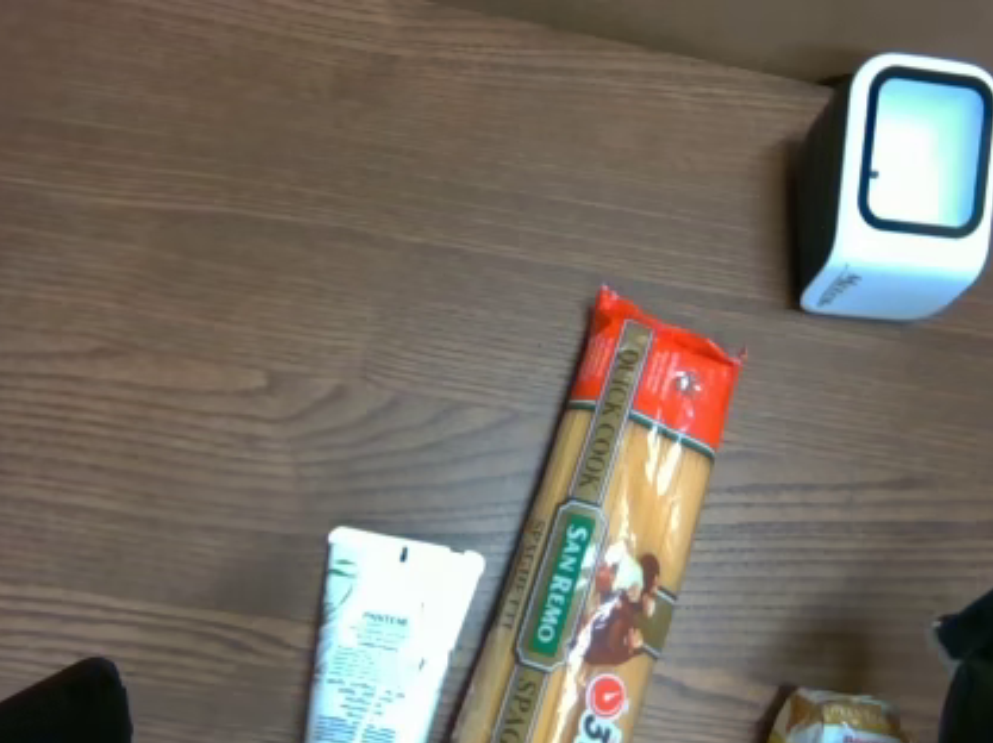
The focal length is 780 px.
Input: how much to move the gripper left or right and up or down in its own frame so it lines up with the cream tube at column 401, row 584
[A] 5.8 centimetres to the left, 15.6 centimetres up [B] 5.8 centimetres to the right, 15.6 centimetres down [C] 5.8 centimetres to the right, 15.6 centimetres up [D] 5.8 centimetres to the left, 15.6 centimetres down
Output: [D] 5.8 centimetres to the left, 15.6 centimetres down
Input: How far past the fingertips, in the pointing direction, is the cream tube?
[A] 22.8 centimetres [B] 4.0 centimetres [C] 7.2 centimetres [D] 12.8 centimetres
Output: [A] 22.8 centimetres
